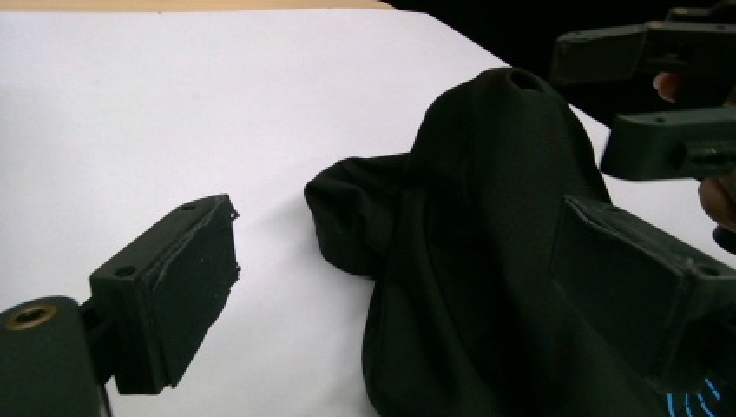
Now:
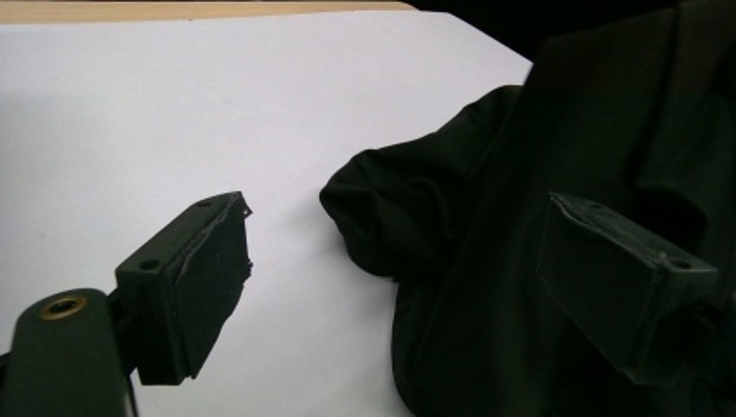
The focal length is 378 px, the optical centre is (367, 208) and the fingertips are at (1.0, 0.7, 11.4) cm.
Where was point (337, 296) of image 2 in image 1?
[315, 299]
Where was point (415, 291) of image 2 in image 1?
[386, 296]
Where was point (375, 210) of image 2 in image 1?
[360, 208]
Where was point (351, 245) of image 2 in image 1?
[328, 247]
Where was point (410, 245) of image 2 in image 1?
[386, 247]
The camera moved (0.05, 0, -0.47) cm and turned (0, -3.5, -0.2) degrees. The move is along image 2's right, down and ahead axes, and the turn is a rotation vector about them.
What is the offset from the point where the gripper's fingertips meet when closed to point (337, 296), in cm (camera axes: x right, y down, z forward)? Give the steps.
Match in image 1: (315, 299)
Lens distortion: small
Without the rotation = (315, 299) rotated by (0, 3.5, 0.2) degrees = (338, 298)
Shift in y = 298 - 296 = 2 px, too small to triangulate
Depth ≈ 19.5 cm
Right of the camera = (x - centre x) · depth / focal length = (337 - 367) · 19.5 / 378 = -1.5 cm
Down from the camera = (y - centre y) · depth / focal length = (296 - 208) · 19.5 / 378 = 4.5 cm
From the fingertips = (right, down, depth) - fingertips = (-1.5, 4.5, 19.5) - (1.0, 0.7, 11.4) = (-2.5, 3.8, 8.1) cm
Would closing now pinch that exact spot? no
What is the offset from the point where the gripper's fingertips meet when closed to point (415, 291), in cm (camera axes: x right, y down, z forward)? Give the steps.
Match in image 1: (386, 296)
Lens distortion: small
Without the rotation = (386, 296) rotated by (0, 3.5, 0.2) degrees = (409, 297)
Shift in x = 409 - 415 = -6 px, too small to triangulate
Depth ≈ 19.8 cm
Right of the camera = (x - centre x) · depth / focal length = (415 - 367) · 19.8 / 378 = 2.5 cm
Down from the camera = (y - centre y) · depth / focal length = (291 - 208) · 19.8 / 378 = 4.3 cm
From the fingertips = (right, down, depth) - fingertips = (2.5, 4.3, 19.8) - (1.0, 0.7, 11.4) = (1.5, 3.6, 8.4) cm
Would closing now pinch that exact spot? no
